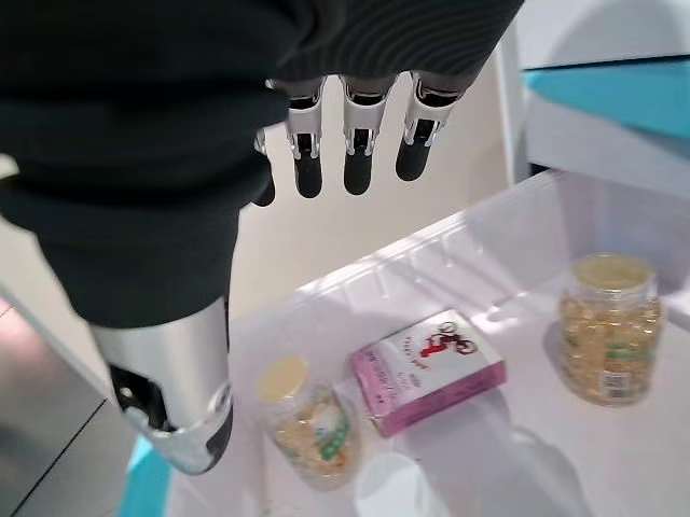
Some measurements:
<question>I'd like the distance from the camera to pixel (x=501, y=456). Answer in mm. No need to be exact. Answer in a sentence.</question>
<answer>The depth is 214 millimeters.</answer>
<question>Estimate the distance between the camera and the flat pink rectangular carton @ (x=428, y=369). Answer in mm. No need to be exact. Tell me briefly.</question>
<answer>Approximately 266 millimeters.</answer>
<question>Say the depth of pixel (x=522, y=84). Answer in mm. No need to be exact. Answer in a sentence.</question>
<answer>It's 280 millimeters away.</answer>
